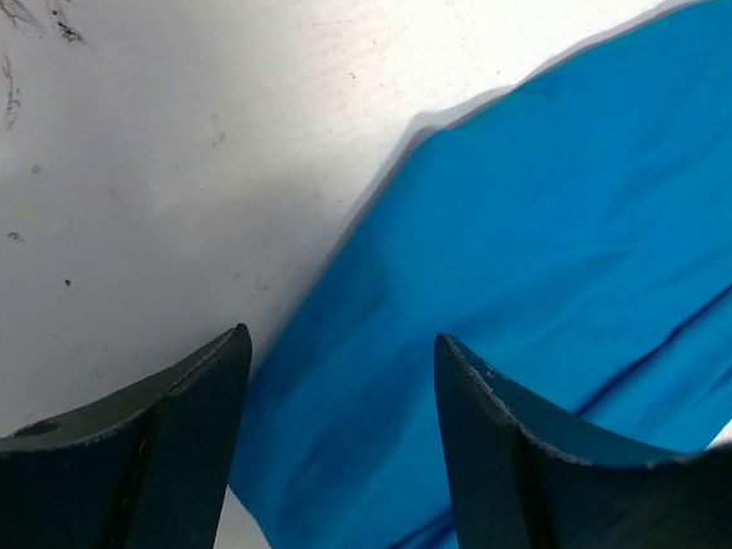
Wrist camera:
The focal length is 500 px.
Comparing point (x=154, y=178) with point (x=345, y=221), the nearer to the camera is point (x=154, y=178).
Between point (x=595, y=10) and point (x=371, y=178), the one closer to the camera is point (x=371, y=178).
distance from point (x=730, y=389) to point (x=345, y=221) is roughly 345mm
